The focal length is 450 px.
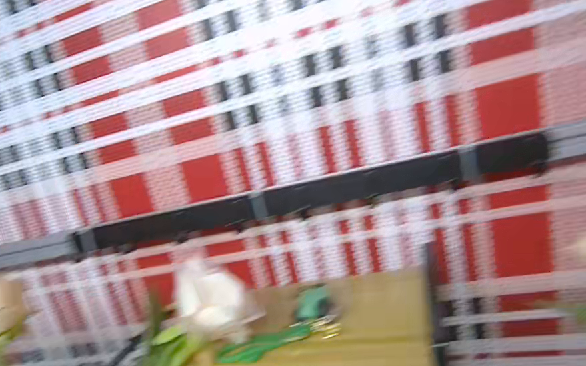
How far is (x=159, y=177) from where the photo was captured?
59.0 centimetres

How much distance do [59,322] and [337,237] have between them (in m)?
0.472

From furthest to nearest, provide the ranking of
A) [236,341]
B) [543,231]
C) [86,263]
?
[86,263], [543,231], [236,341]

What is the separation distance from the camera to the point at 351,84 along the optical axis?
1.721 ft

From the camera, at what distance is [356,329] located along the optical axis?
395mm

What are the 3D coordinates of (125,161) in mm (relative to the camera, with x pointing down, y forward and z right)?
(-26, 594, -226)

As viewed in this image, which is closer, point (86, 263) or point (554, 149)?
point (554, 149)

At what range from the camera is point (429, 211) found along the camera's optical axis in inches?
21.38

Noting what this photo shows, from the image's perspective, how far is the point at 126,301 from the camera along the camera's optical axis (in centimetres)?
65.0

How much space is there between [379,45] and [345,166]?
129 mm

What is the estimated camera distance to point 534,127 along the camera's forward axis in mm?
502

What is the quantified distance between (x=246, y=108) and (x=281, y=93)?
0.046 meters

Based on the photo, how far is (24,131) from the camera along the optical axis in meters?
0.611

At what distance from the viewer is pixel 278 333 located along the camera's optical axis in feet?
1.330

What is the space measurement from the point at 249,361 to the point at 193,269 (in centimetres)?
9.0

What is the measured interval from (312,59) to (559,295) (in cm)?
38.4

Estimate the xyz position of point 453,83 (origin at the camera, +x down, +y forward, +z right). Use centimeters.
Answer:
(-9.6, 50.7, 17.0)

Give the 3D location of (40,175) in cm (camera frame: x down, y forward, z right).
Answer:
(-0.9, 62.1, -36.4)

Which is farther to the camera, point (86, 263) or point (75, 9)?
point (86, 263)

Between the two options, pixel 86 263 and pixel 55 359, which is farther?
pixel 55 359

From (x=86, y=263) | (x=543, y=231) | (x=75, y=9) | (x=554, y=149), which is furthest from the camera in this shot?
(x=86, y=263)

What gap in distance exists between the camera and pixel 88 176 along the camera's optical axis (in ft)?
1.995

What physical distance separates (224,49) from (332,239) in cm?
25.4
